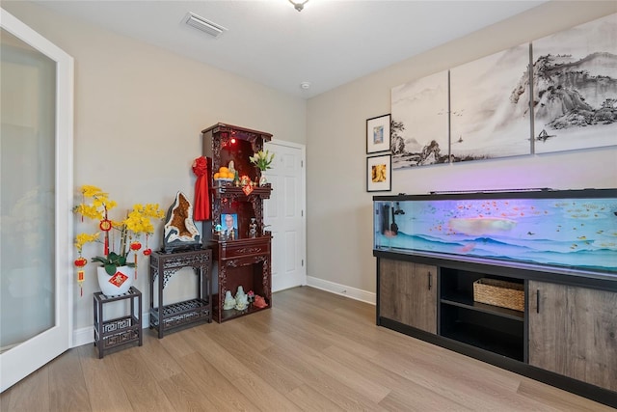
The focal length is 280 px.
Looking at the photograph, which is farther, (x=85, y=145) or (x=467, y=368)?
(x=85, y=145)

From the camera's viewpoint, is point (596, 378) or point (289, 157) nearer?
point (596, 378)

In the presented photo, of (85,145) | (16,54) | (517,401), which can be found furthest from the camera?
(85,145)

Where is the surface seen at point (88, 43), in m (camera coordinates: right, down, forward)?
(-1.93, -1.42, 2.44)

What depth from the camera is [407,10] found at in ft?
7.53

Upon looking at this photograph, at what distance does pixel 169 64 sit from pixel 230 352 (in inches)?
113

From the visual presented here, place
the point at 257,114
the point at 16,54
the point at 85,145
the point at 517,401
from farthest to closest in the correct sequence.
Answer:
the point at 257,114 → the point at 85,145 → the point at 16,54 → the point at 517,401

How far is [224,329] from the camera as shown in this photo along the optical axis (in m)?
2.67

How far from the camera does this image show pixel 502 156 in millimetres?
2408

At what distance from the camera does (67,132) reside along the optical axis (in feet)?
7.48

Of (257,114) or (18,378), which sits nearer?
(18,378)

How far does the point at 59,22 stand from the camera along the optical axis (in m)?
2.32

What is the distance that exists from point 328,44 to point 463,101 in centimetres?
142

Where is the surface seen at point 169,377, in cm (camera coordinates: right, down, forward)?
(-96, 119, 192)

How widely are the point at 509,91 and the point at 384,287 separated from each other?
6.76 ft

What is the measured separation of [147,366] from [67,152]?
5.94ft

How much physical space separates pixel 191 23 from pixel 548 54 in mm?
2950

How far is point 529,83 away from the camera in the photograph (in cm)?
228

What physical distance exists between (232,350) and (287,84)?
3.17 m

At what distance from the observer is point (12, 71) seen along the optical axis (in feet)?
6.57

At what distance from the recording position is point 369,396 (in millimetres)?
1743

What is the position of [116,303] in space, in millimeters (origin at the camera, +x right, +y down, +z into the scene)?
(-1777, 900, 2572)

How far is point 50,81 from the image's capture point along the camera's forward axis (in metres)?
2.22
